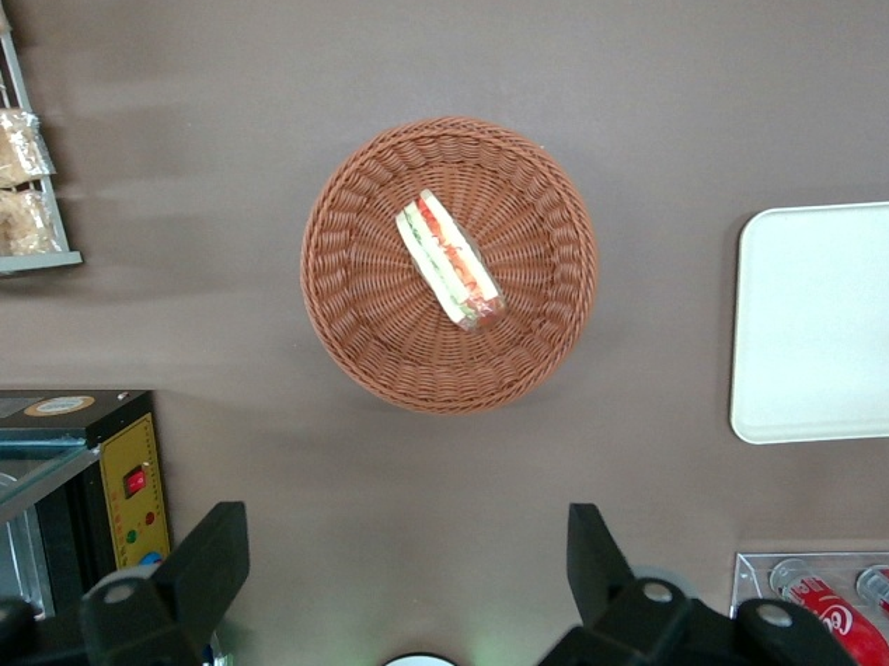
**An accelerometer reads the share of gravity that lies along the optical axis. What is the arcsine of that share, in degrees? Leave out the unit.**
78

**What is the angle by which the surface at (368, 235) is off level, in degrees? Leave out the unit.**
5

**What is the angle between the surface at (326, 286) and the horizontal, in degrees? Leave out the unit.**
58

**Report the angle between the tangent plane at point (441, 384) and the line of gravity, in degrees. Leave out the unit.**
39

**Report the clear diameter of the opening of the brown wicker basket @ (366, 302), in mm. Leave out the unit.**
276

